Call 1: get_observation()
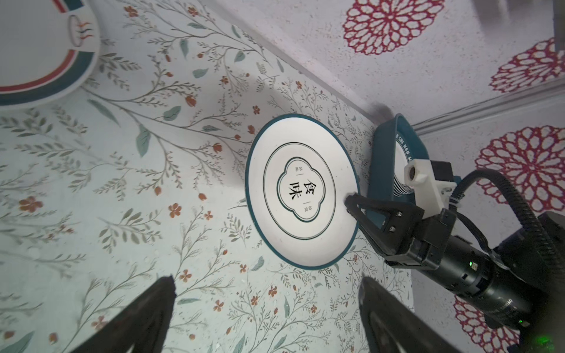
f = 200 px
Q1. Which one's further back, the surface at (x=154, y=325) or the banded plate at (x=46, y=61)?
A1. banded plate at (x=46, y=61)

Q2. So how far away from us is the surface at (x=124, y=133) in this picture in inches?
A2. 9.3

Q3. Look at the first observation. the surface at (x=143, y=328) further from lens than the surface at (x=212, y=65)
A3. No

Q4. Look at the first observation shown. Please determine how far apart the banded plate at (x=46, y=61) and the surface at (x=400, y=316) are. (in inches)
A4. 13.5

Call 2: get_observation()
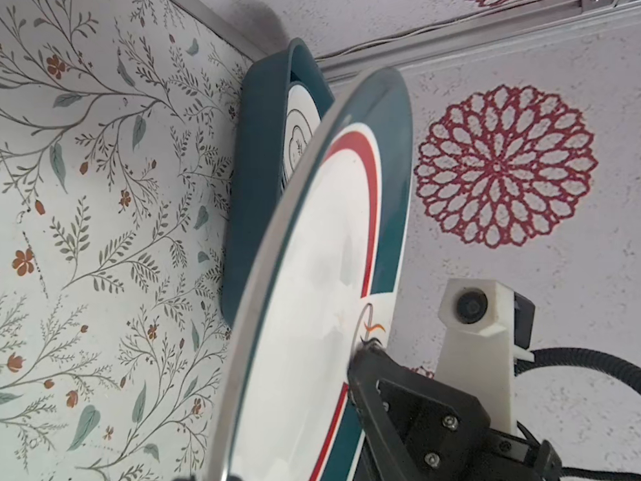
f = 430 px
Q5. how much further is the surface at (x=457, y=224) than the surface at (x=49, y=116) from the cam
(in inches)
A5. 17.7

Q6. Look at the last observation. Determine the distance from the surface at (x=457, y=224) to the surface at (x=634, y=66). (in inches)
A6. 10.1

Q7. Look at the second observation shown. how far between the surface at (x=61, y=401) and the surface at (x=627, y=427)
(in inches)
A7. 27.2

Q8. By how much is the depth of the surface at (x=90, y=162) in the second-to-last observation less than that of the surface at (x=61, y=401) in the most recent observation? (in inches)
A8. 2.0

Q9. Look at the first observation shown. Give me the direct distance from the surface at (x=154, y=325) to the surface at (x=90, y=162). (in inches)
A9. 8.3

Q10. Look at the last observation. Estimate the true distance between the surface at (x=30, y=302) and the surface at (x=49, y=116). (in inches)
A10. 4.8

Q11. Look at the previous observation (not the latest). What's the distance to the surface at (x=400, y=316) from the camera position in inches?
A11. 2.6

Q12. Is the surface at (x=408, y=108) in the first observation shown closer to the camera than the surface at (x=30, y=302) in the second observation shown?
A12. No

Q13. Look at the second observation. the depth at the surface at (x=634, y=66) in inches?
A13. 25.8

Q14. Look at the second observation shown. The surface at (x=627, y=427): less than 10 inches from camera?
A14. No

